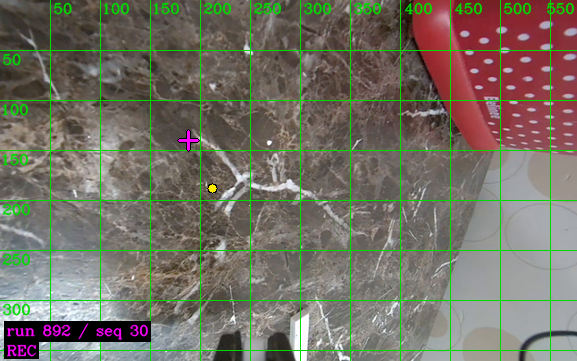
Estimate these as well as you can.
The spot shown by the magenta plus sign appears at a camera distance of 159 millimeters.
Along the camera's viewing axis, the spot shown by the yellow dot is 177 millimeters out.
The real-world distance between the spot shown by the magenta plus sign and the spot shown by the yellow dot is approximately 33 millimeters.
